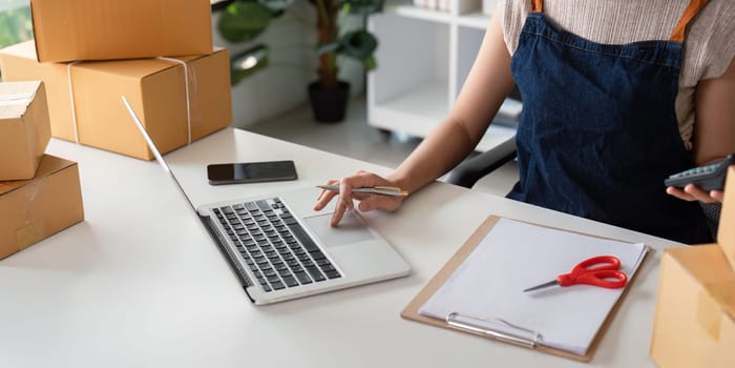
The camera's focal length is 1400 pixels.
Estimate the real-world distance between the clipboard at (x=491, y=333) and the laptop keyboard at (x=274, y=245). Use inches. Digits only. 13.0
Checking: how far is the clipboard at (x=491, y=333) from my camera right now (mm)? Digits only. 1580
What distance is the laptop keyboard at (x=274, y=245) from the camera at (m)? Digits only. 1.764
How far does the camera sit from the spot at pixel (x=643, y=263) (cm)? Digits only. 171.7
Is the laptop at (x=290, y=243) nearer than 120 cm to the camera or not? No
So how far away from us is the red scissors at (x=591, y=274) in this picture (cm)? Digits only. 167.5
